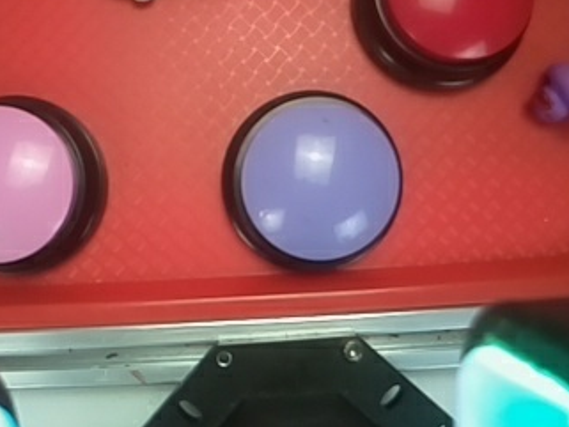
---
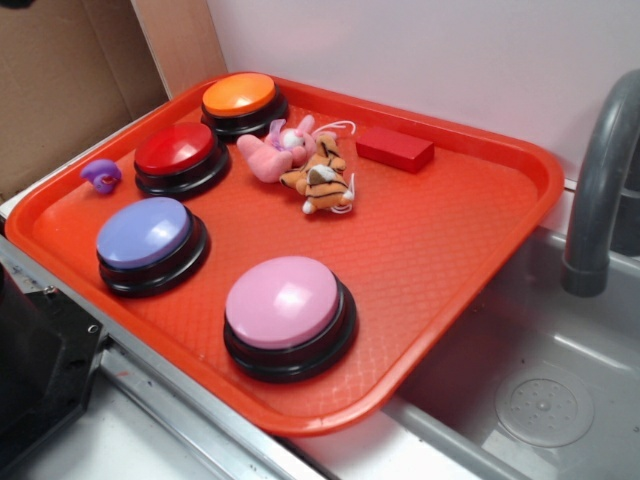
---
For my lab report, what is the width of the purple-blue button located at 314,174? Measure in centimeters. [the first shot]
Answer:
7.6 cm
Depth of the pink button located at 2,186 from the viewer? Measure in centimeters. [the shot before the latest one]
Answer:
24.7 cm
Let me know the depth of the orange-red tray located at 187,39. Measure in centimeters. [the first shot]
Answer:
29.4 cm
